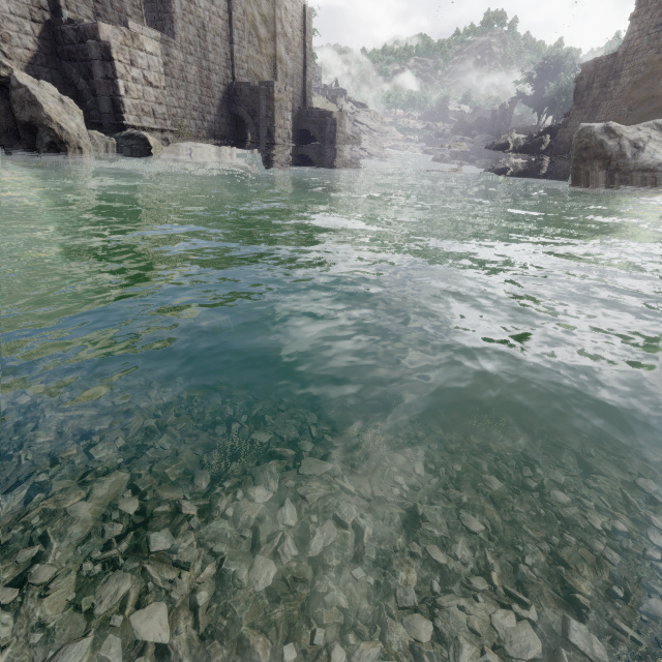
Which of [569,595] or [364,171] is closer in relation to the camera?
[569,595]

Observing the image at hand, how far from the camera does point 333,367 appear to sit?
3.60 meters

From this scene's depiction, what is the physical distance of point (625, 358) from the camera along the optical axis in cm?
405

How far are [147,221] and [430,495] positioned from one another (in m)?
7.37

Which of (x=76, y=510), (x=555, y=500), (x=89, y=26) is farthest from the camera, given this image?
(x=89, y=26)

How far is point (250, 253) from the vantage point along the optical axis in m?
6.54

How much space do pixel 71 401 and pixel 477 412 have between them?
3.60 metres

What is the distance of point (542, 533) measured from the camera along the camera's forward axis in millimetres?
2207

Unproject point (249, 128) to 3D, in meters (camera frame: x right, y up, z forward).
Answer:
(-4.96, 12.34, 20.20)

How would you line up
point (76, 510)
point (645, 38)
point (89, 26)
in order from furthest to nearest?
point (645, 38), point (89, 26), point (76, 510)

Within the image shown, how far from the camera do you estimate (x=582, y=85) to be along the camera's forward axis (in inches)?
1069

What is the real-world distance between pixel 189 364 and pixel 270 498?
173 cm

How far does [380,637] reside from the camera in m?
1.67

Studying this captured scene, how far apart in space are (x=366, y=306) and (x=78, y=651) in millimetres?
4487

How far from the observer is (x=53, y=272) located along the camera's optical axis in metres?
4.61

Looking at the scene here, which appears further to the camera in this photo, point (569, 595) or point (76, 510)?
point (76, 510)

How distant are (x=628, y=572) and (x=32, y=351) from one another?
16.0 ft

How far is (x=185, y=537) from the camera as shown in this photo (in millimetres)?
1969

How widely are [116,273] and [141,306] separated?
1.20m

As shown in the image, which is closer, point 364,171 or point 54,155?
point 54,155

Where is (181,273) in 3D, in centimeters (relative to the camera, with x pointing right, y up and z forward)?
(-238, 92, 528)

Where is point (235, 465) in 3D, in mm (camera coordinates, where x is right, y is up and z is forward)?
(-708, -999, 2449)

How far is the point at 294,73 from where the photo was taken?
25.9 metres
